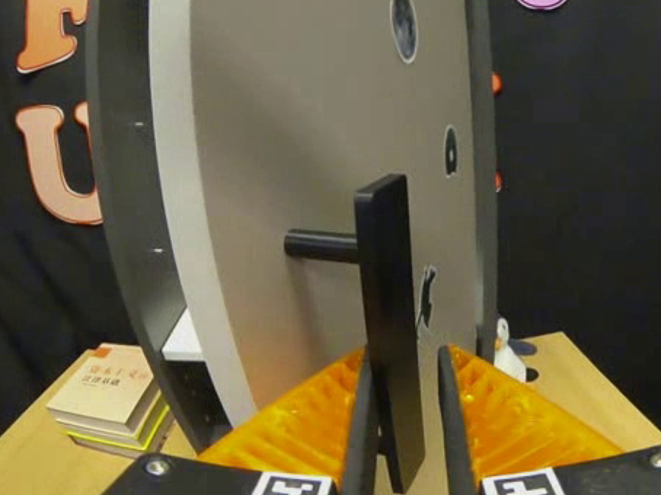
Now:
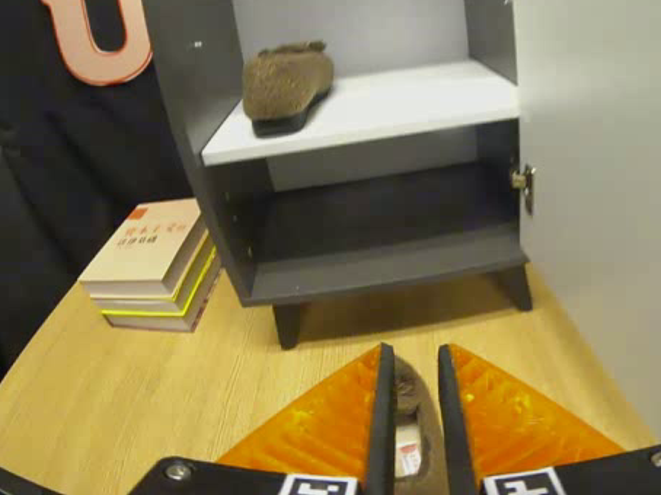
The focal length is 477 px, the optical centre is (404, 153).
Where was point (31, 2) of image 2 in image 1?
[7, 122]
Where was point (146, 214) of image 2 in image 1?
[109, 354]
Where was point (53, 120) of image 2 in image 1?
[22, 240]
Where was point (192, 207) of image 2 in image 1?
[146, 354]
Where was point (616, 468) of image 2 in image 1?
on the gripper
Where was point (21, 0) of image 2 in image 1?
out of view
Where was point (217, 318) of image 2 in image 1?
hidden
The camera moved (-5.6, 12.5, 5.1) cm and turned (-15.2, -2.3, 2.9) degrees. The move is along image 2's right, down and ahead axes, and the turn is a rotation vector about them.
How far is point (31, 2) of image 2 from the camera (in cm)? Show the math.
Same point in image 1: (7, 122)
Lens distortion: too large to triangulate
Estimated depth ≈ 69.6 cm
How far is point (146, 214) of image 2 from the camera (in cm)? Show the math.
Same point in image 1: (109, 354)
Lens distortion: too large to triangulate
Estimated depth ≈ 69.5 cm
